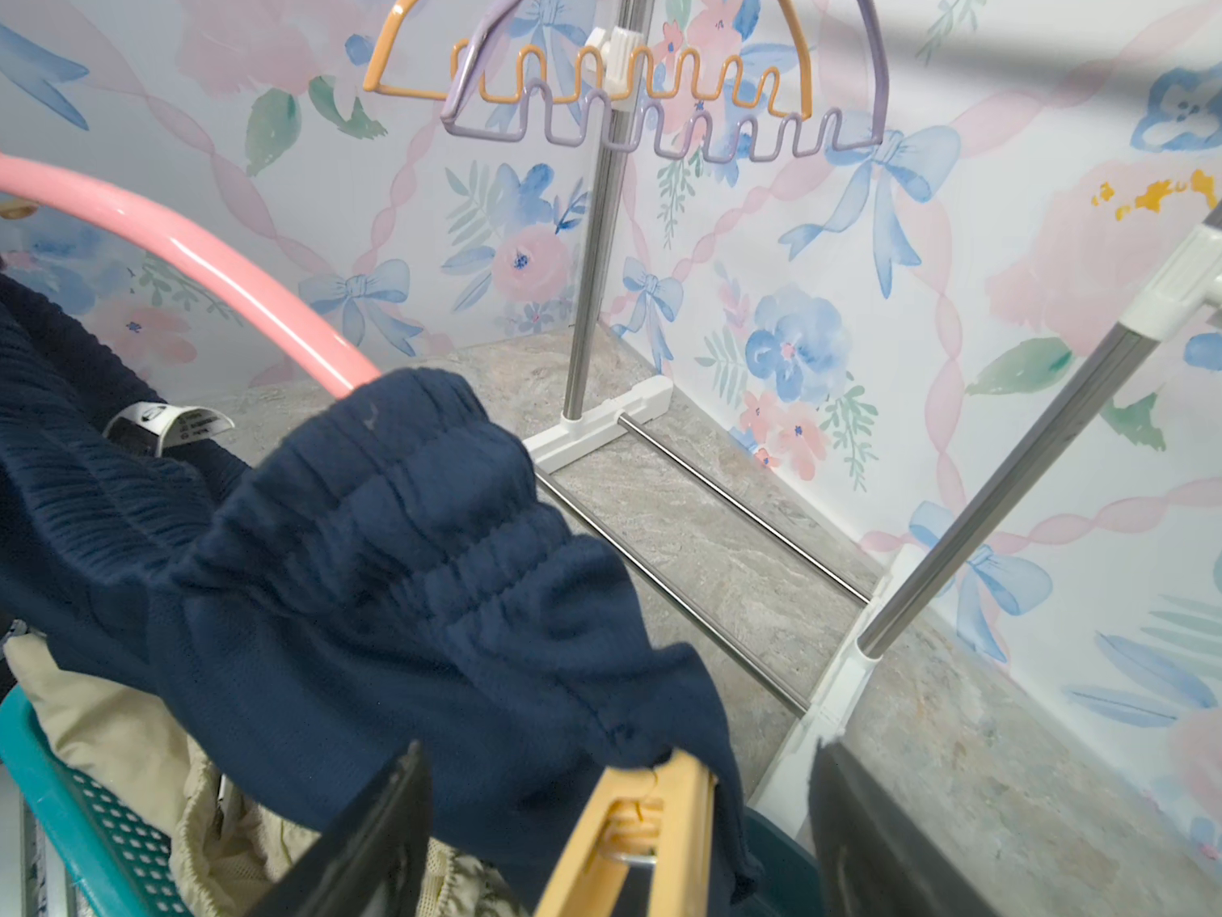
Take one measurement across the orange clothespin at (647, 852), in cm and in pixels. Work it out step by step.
True size: about 2.6 cm
Opposite edges: (566, 848), (710, 856)
Apparent size = sqrt((710 - 566)^2 + (856 - 848)^2) = 144 px
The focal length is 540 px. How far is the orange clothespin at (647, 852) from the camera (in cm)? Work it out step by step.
Distance from the camera = focal length * true size / apparent size = 540 * 2.6 / 144 = 9.8 cm
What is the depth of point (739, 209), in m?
0.716
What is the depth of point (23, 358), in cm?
16.6
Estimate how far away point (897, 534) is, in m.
0.670
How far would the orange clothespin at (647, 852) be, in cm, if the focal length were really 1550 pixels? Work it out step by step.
Distance from the camera = focal length * true size / apparent size = 1550 * 2.6 / 144 = 28.0 cm
